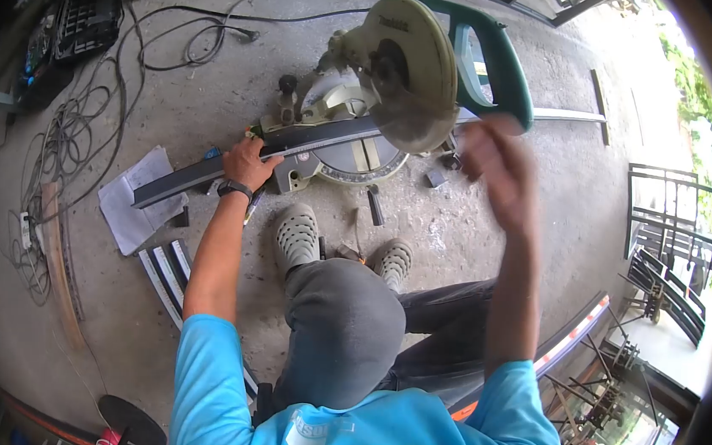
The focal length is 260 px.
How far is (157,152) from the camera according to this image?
1.762ft

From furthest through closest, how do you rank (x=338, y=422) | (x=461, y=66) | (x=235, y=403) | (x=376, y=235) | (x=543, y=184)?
(x=543, y=184), (x=376, y=235), (x=461, y=66), (x=338, y=422), (x=235, y=403)

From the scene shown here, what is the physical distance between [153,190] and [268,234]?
32.3cm

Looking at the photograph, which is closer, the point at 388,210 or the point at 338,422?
the point at 338,422

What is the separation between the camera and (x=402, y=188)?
0.765m

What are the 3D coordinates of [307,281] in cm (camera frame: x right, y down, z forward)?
(-5.6, 6.7, 29.0)

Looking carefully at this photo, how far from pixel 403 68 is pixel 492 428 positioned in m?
0.480

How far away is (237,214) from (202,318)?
0.209m

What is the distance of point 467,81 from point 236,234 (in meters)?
0.443

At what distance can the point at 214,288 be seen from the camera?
0.324m

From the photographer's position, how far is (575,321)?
4.394 ft

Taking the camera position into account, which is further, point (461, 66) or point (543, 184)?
point (543, 184)

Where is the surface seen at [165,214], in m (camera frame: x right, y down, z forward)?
(-0.507, -0.029, 0.562)

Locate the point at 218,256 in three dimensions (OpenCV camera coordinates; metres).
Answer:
(-0.208, 0.050, 0.355)

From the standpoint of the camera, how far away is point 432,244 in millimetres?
811

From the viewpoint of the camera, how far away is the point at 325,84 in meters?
0.580

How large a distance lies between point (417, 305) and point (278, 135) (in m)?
0.515

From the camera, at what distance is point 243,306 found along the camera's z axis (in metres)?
0.669

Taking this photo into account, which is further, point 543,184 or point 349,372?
point 543,184

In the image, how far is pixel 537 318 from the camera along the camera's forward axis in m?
0.274

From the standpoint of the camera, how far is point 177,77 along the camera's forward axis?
520 mm

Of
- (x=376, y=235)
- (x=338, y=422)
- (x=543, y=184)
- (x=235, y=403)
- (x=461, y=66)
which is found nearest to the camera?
(x=235, y=403)

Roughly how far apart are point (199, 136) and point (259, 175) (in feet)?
0.915
